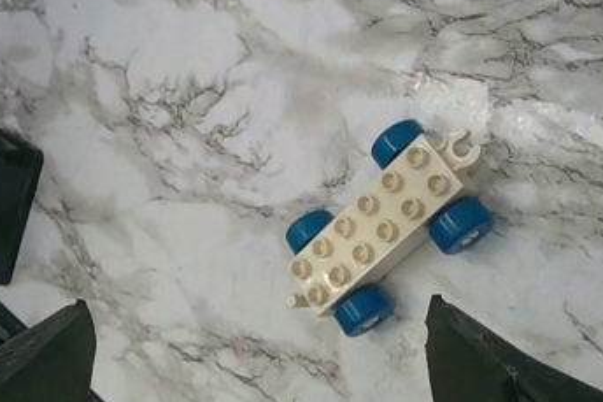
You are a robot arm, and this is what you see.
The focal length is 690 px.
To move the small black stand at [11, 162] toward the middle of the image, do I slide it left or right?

Right

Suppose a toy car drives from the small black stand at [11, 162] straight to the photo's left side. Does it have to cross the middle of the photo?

No

